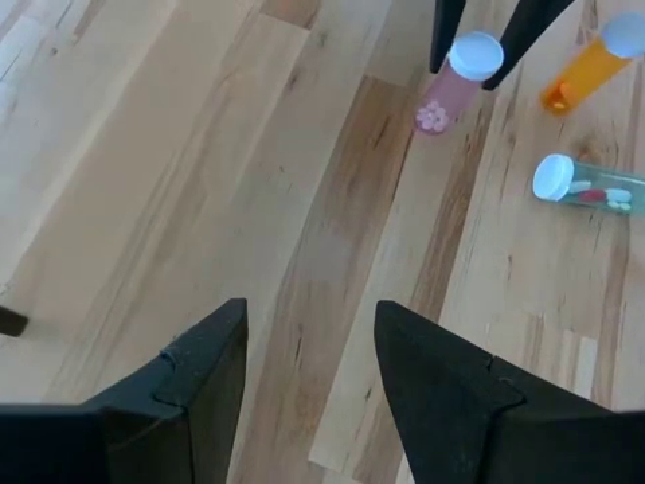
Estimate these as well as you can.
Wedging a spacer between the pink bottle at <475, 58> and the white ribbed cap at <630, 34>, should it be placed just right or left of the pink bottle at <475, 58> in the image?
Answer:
Right
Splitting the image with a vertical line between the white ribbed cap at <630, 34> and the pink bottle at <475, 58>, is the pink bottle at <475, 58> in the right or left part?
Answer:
Left
